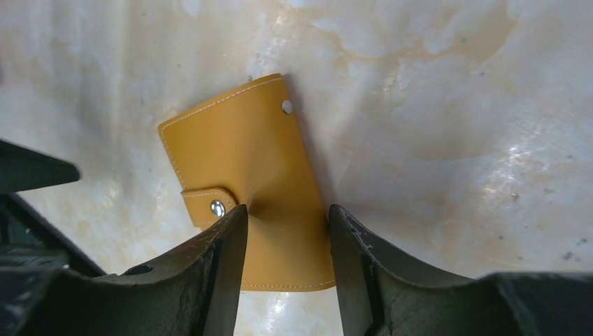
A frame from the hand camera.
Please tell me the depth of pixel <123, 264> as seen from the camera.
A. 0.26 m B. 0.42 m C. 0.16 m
A.
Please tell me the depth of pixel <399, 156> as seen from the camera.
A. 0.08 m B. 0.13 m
B.
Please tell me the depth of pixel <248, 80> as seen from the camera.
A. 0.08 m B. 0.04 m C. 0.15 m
C.
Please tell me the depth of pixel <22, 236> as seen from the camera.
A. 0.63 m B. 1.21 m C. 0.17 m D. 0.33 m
D.
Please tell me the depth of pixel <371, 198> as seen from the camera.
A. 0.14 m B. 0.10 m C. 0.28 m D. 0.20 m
A.
